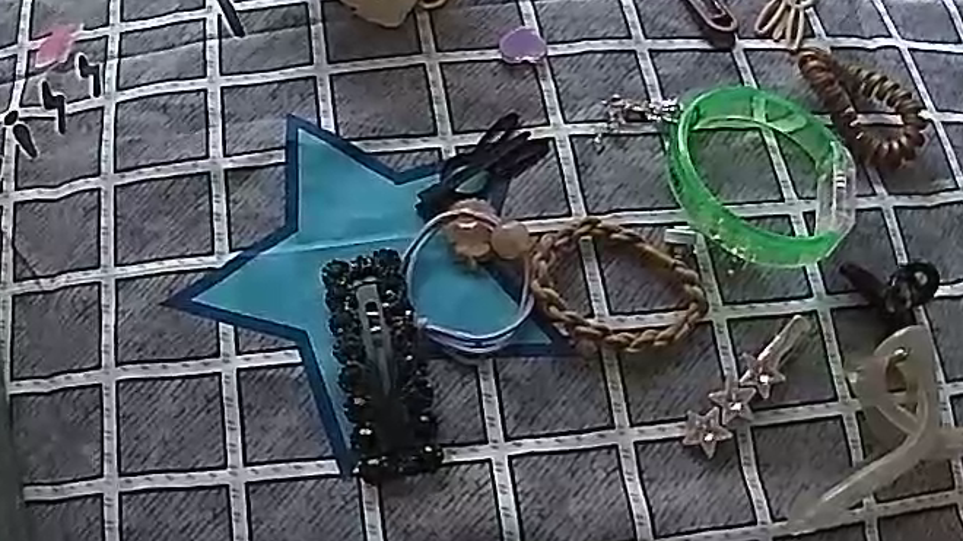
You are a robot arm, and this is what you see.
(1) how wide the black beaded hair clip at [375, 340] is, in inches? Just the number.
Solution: 1.1
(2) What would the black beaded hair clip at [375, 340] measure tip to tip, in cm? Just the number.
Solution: 7.8
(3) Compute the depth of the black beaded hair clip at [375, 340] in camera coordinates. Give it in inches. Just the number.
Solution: 12.0
